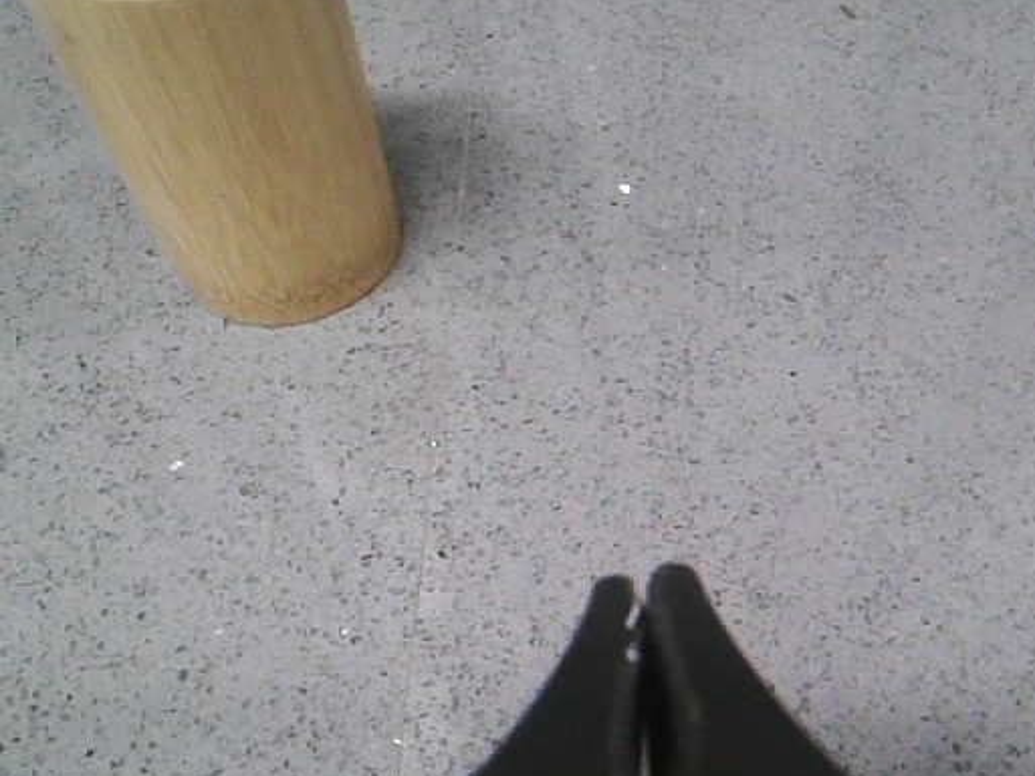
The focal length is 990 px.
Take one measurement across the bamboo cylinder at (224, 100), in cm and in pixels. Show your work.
True size ≈ 7.1 cm
Endpoints: (101, 130), (362, 67)
Apparent size = sqrt((362 - 101)^2 + (130 - 67)^2) = 268 px
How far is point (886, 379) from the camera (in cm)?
34.0
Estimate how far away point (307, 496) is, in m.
0.306
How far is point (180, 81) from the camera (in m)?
0.248
